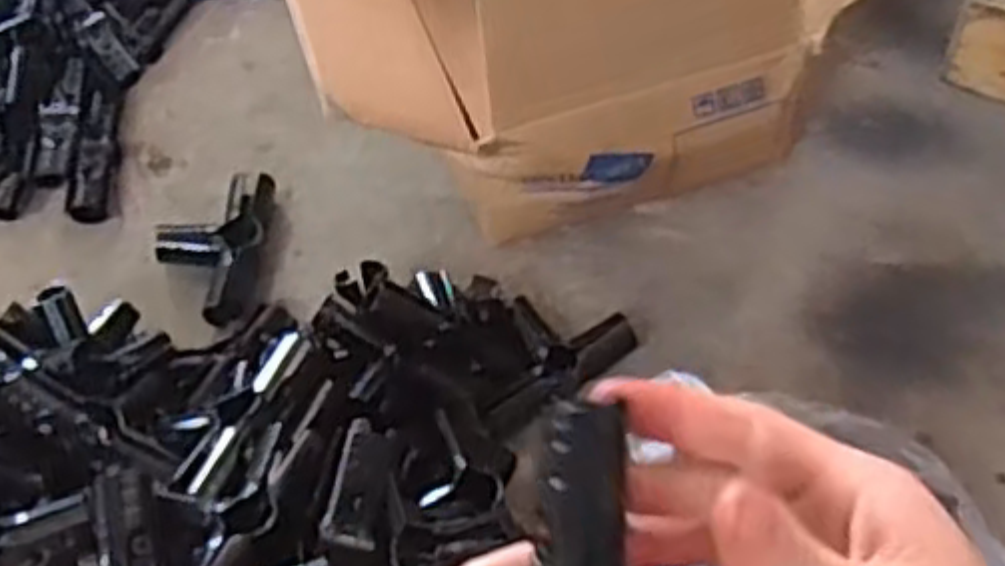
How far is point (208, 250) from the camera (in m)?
0.939
